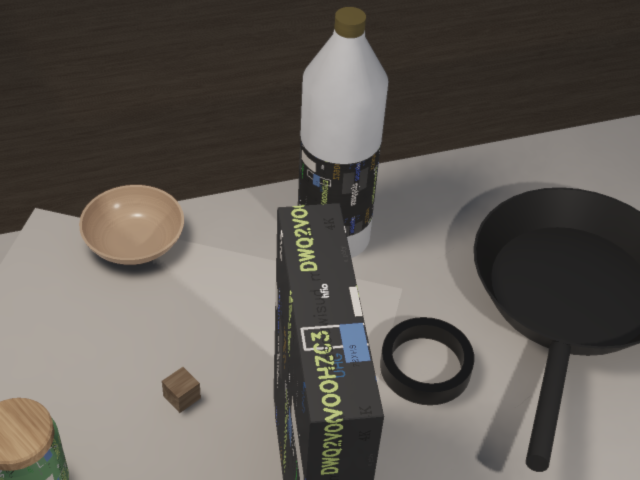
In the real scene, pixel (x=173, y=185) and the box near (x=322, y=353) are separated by 6 feet, point to point.
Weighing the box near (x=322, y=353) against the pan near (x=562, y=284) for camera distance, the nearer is the box.
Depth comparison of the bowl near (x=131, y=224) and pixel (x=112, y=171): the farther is pixel (x=112, y=171).
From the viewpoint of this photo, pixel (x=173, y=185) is 8 feet away.
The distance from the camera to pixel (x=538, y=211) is 4 feet.
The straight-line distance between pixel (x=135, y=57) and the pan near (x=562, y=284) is 6 feet.
